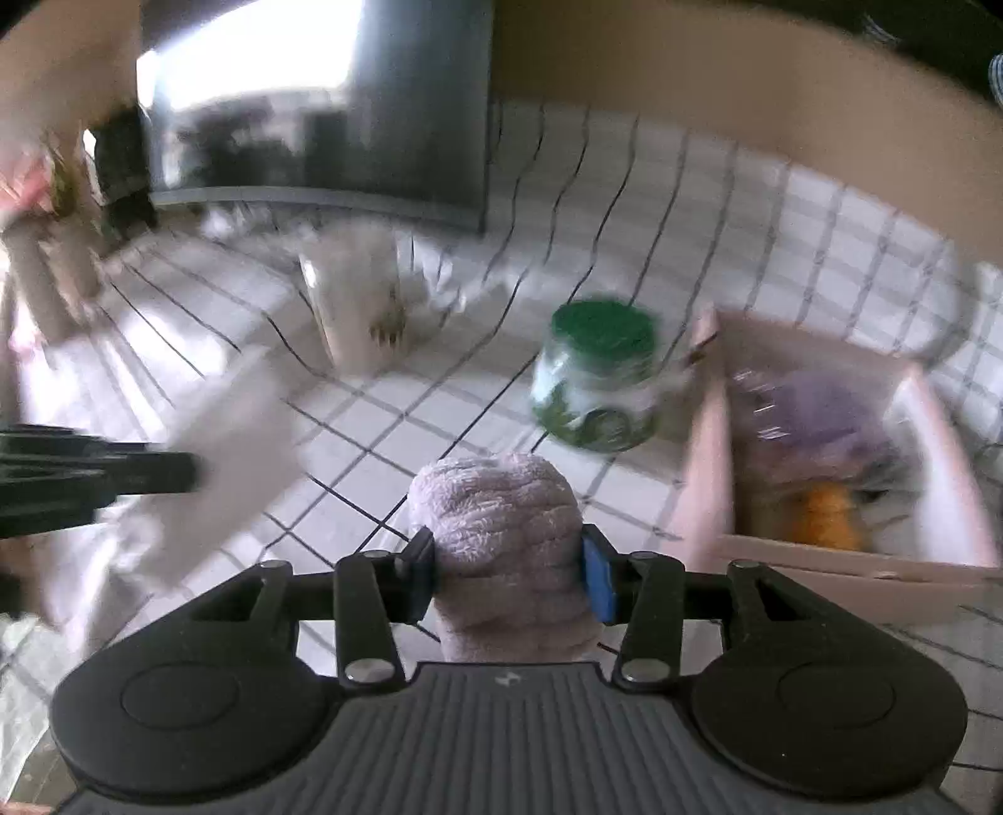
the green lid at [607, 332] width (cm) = 6.0
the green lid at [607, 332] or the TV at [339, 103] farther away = TV
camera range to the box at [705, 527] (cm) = 21.4
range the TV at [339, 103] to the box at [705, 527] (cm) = 45.0
